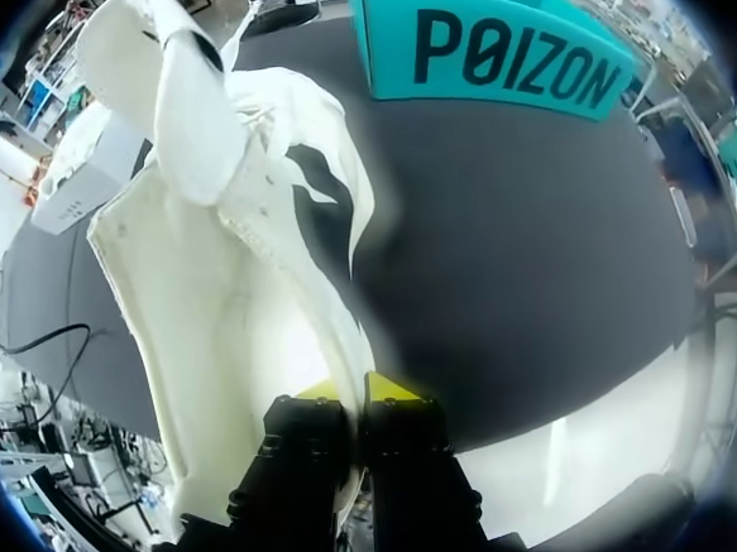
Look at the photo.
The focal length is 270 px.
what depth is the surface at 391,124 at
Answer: Roughly 27.0 cm from the viewpoint.
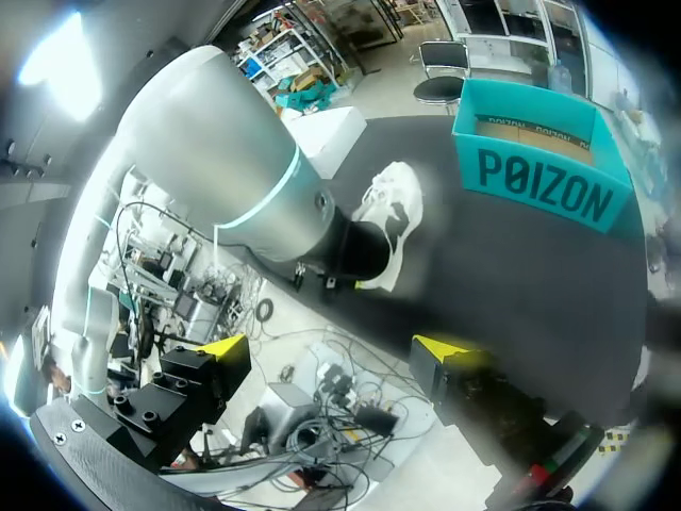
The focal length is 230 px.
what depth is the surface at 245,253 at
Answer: Roughly 79.2 cm from the viewpoint.
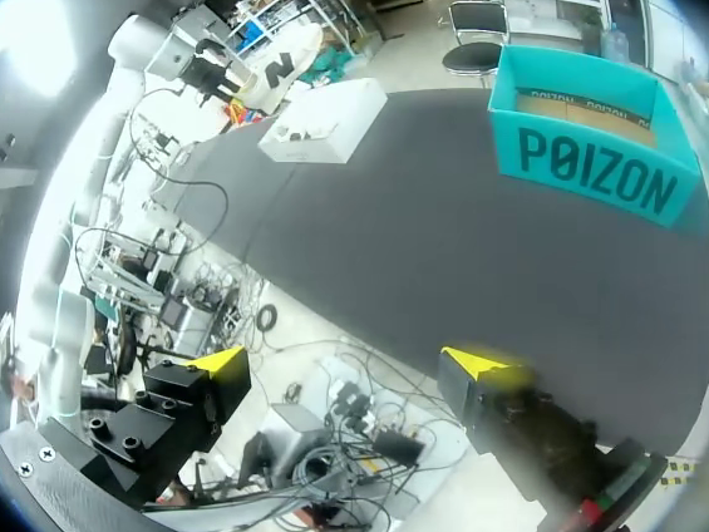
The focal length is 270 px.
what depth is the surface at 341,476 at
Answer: Roughly 88.8 cm from the viewpoint.
